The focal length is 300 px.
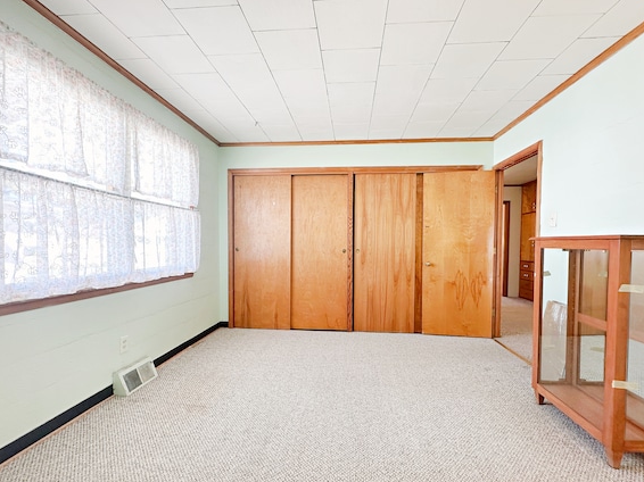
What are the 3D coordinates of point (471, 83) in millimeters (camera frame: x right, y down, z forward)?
(1199, -1256, 2425)

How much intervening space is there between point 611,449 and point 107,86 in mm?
3684

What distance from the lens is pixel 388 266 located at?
3.72 meters

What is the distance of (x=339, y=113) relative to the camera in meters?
3.00

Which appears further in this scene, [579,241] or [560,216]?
[560,216]

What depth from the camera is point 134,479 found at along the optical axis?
1.35 metres

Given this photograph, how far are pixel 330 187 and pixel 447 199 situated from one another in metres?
1.44

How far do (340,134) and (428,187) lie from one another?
123cm

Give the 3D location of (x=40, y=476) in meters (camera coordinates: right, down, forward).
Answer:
(-1.31, 1.11, 1.36)

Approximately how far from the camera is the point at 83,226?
72.4 inches

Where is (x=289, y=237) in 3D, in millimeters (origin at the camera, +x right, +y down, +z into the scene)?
(-414, -42, 3825)

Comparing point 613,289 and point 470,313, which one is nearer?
point 613,289

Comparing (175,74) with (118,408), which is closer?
(118,408)

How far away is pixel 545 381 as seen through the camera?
1977mm

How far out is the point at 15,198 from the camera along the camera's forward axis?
1.47 meters

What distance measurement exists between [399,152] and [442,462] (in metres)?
3.21

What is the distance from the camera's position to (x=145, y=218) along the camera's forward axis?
2.43 metres

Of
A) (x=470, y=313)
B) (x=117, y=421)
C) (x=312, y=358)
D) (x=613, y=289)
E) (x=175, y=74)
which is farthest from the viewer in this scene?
(x=470, y=313)

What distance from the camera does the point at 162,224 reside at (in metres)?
2.63

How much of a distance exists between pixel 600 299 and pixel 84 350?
3108mm

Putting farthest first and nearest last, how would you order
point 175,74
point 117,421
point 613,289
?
point 175,74, point 117,421, point 613,289

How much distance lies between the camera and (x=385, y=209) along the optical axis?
3735mm

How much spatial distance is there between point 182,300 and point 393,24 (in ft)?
9.60
